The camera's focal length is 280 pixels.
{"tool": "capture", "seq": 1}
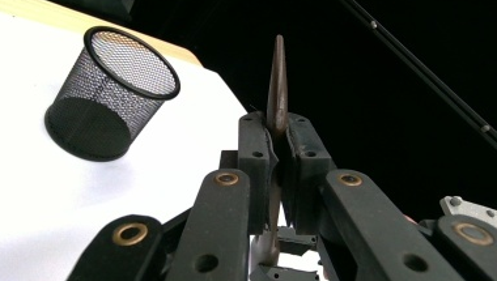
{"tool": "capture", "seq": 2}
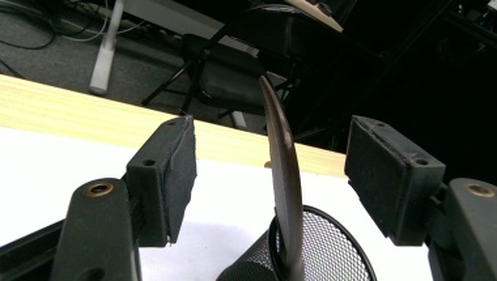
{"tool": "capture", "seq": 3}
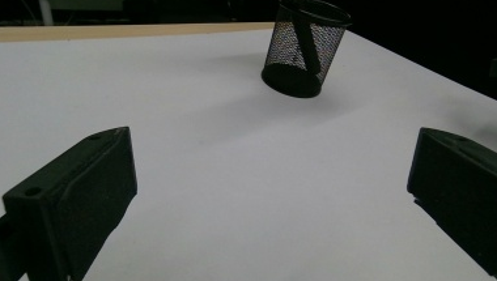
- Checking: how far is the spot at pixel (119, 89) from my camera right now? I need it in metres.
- The spot at pixel (119, 89) sits about 0.284 m away.
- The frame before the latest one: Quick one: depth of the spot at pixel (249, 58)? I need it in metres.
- It's about 1.284 m away.
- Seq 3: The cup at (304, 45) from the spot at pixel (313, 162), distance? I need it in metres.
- 0.138 m
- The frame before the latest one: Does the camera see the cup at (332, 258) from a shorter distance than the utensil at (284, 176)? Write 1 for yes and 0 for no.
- 0
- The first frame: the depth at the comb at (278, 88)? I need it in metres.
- The comb at (278, 88) sits about 0.099 m away.
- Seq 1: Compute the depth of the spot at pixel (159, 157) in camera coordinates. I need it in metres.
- The camera is 0.344 m from the spot at pixel (159, 157).
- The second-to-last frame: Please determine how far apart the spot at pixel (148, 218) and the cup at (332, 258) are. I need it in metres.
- That's roughly 0.193 m.
